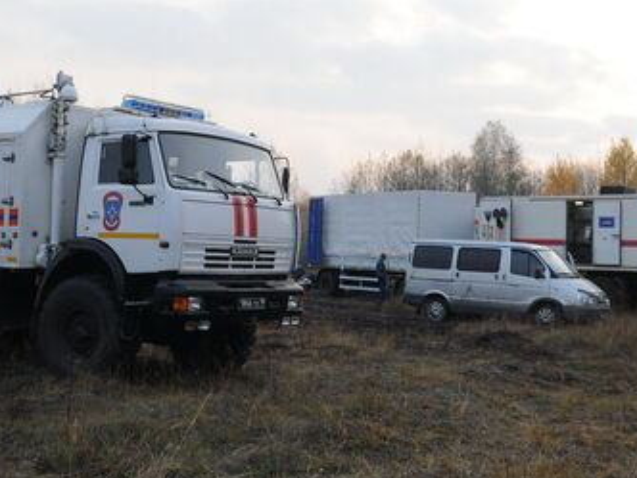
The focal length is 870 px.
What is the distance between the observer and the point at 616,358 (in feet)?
45.0

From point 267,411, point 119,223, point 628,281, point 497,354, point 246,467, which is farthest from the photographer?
point 628,281

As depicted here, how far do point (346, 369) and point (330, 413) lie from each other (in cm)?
348

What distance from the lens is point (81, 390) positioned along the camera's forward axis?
871 centimetres

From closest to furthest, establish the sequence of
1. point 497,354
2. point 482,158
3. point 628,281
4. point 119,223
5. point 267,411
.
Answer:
point 267,411 → point 119,223 → point 497,354 → point 628,281 → point 482,158

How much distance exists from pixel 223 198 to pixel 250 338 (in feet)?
7.13

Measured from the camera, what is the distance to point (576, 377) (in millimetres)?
11893

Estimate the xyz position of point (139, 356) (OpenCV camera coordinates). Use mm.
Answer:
(-2339, 1525, 11312)

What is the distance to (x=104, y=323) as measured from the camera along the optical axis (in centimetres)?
931

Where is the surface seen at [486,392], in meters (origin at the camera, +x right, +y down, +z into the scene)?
(1.86, 1.71, 10.12)

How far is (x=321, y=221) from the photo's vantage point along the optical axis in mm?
28573

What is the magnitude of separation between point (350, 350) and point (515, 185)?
62016mm

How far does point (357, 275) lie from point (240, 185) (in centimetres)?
1791

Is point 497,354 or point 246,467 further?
point 497,354

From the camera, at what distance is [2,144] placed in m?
10.1

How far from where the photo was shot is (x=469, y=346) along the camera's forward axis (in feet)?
48.2

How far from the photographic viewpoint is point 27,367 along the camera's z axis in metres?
10.4

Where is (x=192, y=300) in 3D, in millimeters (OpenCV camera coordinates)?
(-1286, 627, 8891)

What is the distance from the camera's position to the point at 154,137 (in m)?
9.31

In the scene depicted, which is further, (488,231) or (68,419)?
(488,231)

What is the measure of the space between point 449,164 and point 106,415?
235 ft

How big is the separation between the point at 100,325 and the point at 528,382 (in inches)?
210
